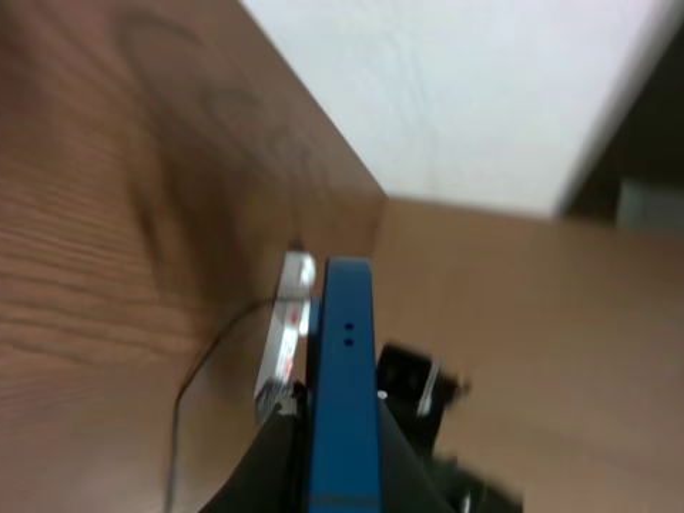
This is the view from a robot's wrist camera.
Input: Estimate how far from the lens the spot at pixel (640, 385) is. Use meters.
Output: 0.831 meters, roughly.
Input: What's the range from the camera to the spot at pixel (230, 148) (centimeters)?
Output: About 47.7 centimeters.
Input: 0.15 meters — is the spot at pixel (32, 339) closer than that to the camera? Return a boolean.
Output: False
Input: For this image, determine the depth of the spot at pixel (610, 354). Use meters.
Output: The spot at pixel (610, 354) sits about 0.855 meters away.
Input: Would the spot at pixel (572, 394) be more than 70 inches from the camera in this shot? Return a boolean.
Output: False
